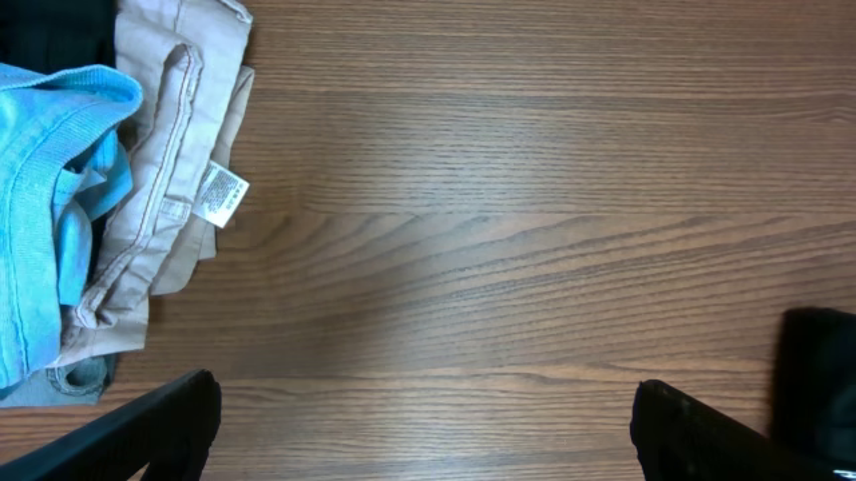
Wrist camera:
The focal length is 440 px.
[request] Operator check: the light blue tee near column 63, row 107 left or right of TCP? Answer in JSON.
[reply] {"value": "left"}
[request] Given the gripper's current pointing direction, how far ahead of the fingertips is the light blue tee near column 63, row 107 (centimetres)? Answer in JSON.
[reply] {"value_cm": 11.9}
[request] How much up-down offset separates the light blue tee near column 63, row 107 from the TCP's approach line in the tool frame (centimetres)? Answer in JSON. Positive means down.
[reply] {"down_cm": -4.3}
